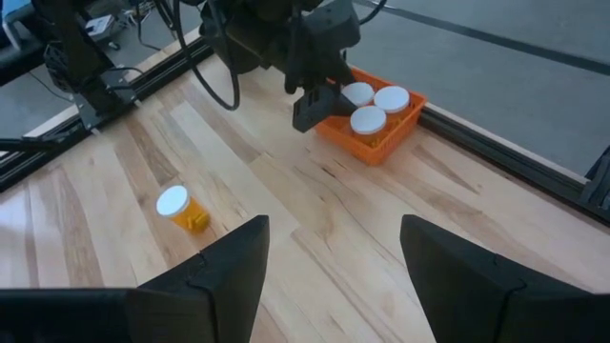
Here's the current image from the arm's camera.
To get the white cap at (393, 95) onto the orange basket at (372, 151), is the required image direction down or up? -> down
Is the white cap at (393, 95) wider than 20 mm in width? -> yes
